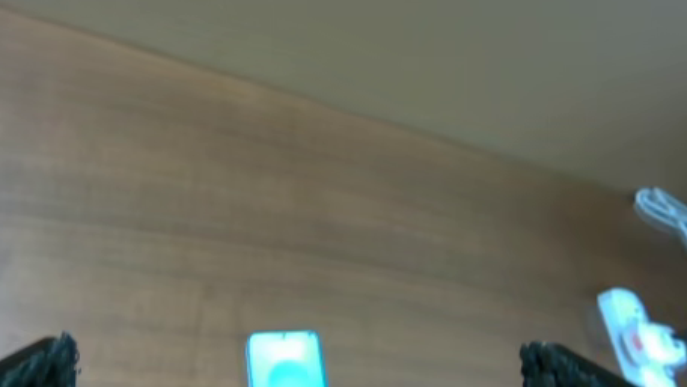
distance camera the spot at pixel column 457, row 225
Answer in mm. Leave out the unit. 641
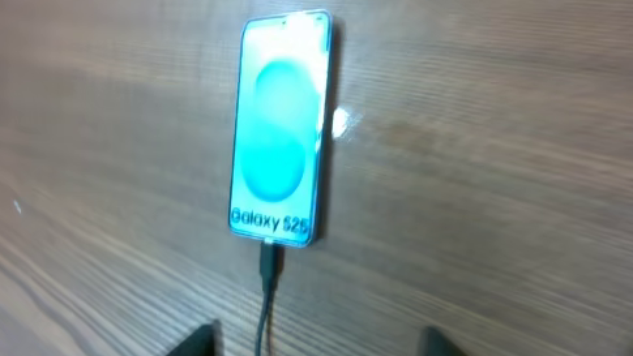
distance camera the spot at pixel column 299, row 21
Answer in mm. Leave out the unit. 274
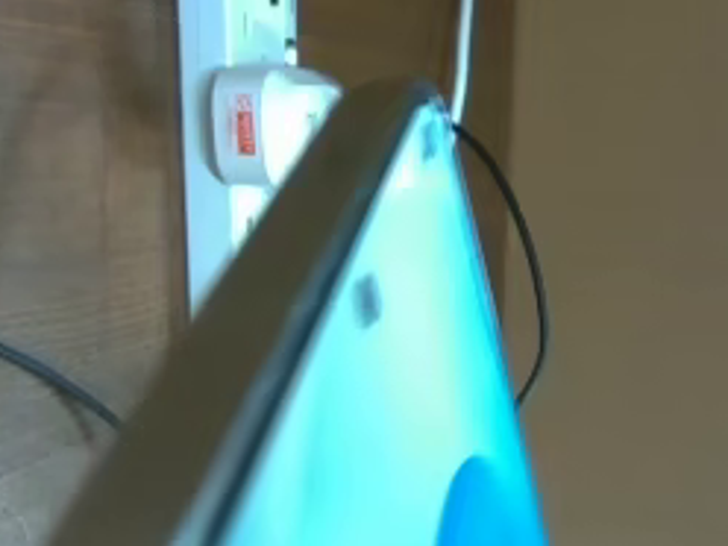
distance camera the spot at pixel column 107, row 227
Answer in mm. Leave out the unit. 403
